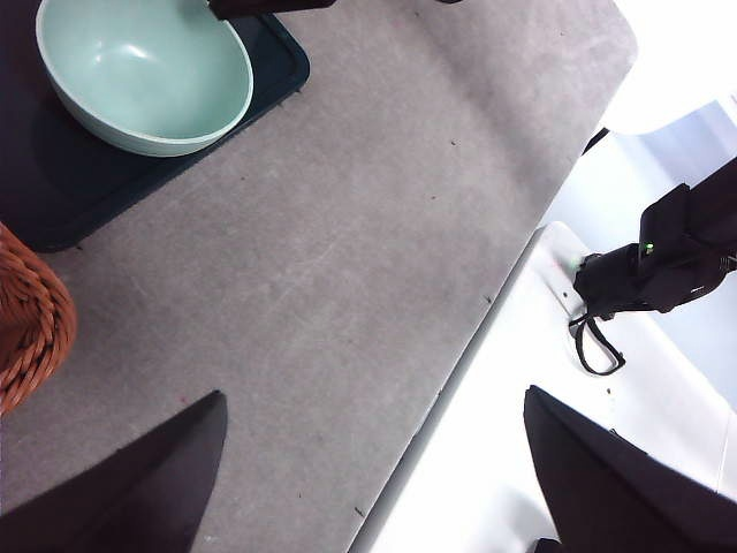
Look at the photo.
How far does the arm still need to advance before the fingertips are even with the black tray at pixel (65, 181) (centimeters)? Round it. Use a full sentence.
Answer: To be level with the black tray, the gripper must still advance 21 cm.
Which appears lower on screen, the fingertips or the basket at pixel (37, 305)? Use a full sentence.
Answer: The fingertips are lower in the image.
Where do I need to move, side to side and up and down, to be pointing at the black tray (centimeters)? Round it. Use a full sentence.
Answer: Centering the claw on the black tray means moving it 19 cm left and 1 cm up.
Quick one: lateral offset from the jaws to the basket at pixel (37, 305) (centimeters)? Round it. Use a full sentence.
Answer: To line the gripper up with the basket, it needs to move 16 cm left.
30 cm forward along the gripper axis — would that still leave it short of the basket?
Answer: no
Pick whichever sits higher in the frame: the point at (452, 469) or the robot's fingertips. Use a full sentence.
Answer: The robot's fingertips are higher in the frame.
